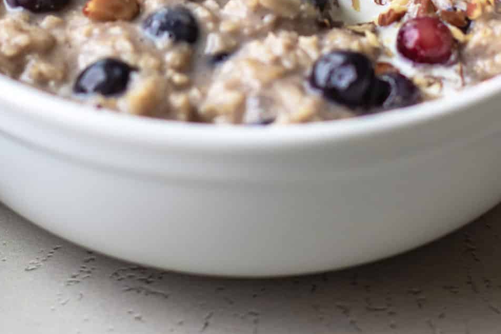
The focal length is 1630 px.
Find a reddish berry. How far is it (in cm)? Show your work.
Position in the image: (425, 40)
Endpoints: (398, 35), (452, 45)
Span in pixels = sqrt((452 - 398)**2 + (45 - 35)**2) = 55 px
Actual span ~ 1.2 cm
Distance from the camera = focal length * actual span / span in pixels = 1630 * 1.2 / 55 = 35.6 cm
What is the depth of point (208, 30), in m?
0.345
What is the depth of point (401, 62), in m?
0.348
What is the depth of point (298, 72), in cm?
33.6
